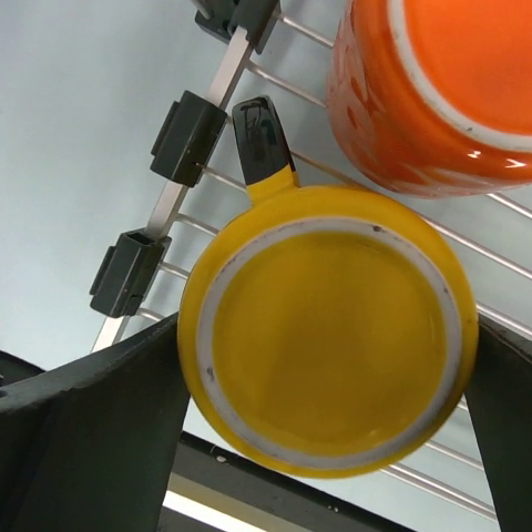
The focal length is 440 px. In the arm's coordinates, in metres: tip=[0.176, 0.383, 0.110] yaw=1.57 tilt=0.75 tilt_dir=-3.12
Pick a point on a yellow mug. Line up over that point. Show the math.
Yellow mug: pixel (328, 329)
Spot straight below the gripper: (326, 317)
Error right in the image ≈ 0.002 m
Error up in the image ≈ 0.005 m, after correcting for the viewing angle (in raw pixels, the point is below the landing spot)
Image right, in the arm's axes = (cos(yaw), sin(yaw)) = (cos(1.57), sin(1.57)) = (0.001, 1.000)
Image up, in the arm's axes = (-sin(yaw), cos(yaw)) = (-1.000, 0.001)
Move = error right × image right + error up × image up = 0.002 × (0.001, 1.000) + 0.005 × (-1.000, 0.001) = (-0.005, 0.002) m
Goal = tip + move = (0.176, 0.383) + (-0.005, 0.002) = (0.171, 0.385) m
Length of the move = √((-0.005)² + 0.002²) = 0.005 m
Lined up to begin with (within 0.02 m)? 0.005 < 0.02, so yes
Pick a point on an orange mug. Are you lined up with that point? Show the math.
Orange mug: pixel (459, 96)
Spot straight below the gripper: (326, 317)
Error right in the image ≈ 0.033 m
Error up in the image ≈ 0.063 m
Image right, in the arm's axes = (cos(yaw), sin(yaw)) = (cos(1.57), sin(1.57)) = (0.001, 1.000)
Image up, in the arm's axes = (-sin(yaw), cos(yaw)) = (-1.000, 0.001)
Move = error right × image right + error up × image up = 0.033 × (0.001, 1.000) + 0.063 × (-1.000, 0.001) = (-0.063, 0.033) m
Goal = tip + move = (0.176, 0.383) + (-0.063, 0.033) = (0.113, 0.416) m
Length of the move = √((-0.063)² + 0.033²) = 0.071 m
Lined up (within 0.02 m)? 0.071 ≥ 0.02, so no
